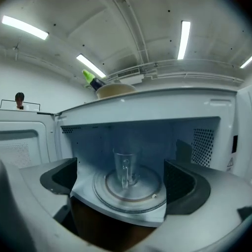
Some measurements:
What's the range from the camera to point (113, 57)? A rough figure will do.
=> 2.2 meters
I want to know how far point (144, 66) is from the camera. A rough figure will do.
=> 2.6 meters
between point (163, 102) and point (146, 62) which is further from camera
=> Point (146, 62)
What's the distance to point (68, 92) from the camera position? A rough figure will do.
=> 2.5 meters
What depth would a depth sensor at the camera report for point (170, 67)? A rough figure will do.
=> 2.6 meters
